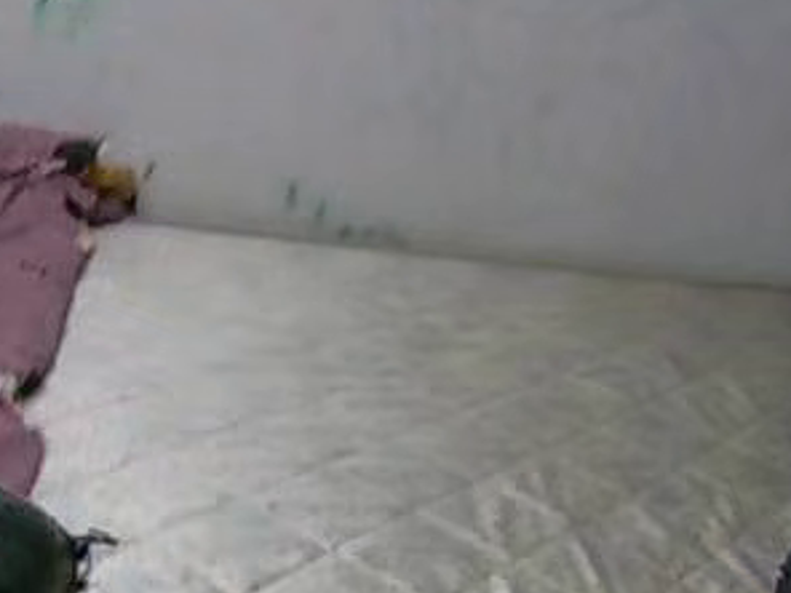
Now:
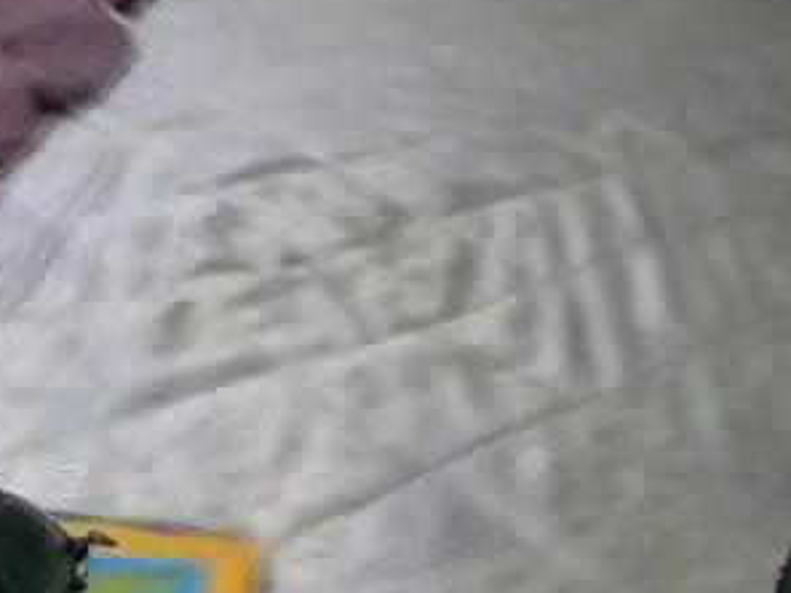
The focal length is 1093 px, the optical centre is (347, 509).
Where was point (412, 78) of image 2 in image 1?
[307, 454]
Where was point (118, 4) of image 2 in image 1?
[22, 390]
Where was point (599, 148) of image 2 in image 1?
[485, 536]
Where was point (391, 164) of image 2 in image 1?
[298, 587]
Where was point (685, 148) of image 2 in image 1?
[560, 522]
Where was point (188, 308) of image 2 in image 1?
out of view
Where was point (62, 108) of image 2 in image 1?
out of view
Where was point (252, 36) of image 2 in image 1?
[153, 407]
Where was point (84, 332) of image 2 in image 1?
out of view
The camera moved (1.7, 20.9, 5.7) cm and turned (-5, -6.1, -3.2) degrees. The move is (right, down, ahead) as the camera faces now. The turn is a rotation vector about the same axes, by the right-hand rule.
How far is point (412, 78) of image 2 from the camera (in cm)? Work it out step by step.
Match in image 1: (307, 454)
Lens distortion: small
Without the rotation = (307, 454) rotated by (5, 6.1, 3.2) degrees = (430, 359)
Disparity in y = 359 - 78 = 281 px
Pixels from centre = 359 - 509 = -150 px
Depth = (focal length * move down - pixels from centre * move ahead) / disparity = (1093 * 20.9 - (-150) * 5.7) / 281 = (22843.7 - (-855)) / 281 = 23698.7 / 281 = 84.3 cm
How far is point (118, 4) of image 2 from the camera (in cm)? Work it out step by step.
Match in image 1: (22, 390)
Lens distortion: small
Without the rotation = (22, 390) rotated by (5, 6.1, 3.2) degrees = (151, 282)
Disparity in y = 282 - 4 = 278 px
Pixels from centre = 282 - 509 = -227 px
Depth = (focal length * move down - pixels from centre * move ahead) / disparity = (1093 * 20.9 - (-227) * 5.7) / 278 = (22843.7 - (-1293.9)) / 278 = 24137.6 / 278 = 86.8 cm
